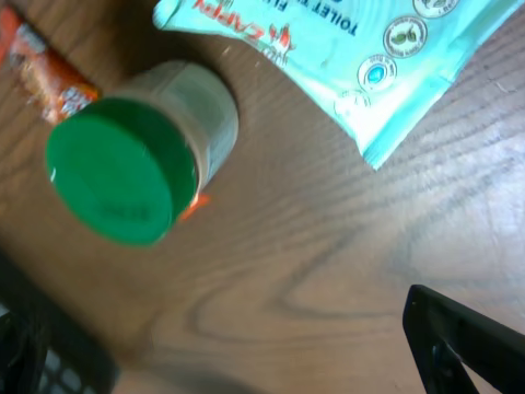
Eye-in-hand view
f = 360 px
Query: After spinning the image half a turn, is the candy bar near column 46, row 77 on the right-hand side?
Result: Yes
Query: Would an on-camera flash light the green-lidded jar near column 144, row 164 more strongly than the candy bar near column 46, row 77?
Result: Yes
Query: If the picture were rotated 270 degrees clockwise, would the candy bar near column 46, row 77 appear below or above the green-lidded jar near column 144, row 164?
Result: Below
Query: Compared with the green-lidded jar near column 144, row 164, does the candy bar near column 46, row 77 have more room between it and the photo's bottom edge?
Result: Yes
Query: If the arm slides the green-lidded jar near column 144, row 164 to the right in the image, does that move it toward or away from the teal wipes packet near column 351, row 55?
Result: Toward
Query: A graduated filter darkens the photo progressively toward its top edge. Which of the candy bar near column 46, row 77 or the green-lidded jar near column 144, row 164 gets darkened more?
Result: The candy bar
